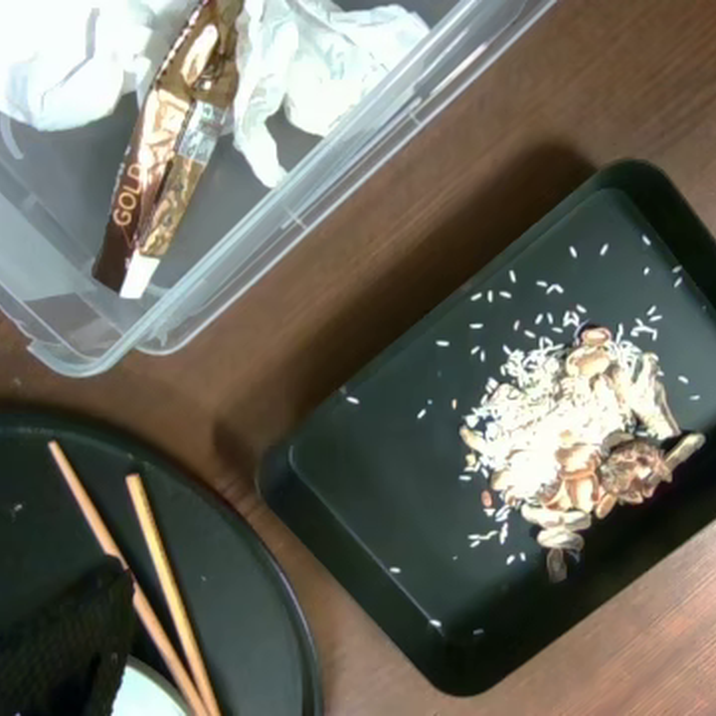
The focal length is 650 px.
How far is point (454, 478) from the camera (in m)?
0.386
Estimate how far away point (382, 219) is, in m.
0.368
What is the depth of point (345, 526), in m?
0.393
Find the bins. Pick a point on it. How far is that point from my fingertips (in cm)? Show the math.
Where the fingertips would meet: pixel (434, 593), depth ~ 9.5 cm
Bins: pixel (442, 675), depth ~ 37.6 cm
Ahead = object depth - fingertip depth = 37.6 - 9.5 = 28.1 cm
Right of the fingertips ~ 0.4 cm
Down from the fingertips ~ 15.2 cm
Distance = sqrt(ahead**2 + right**2 + down**2) = sqrt(28.1**2 + 0.4**2 + 15.2**2) = 32.0 cm
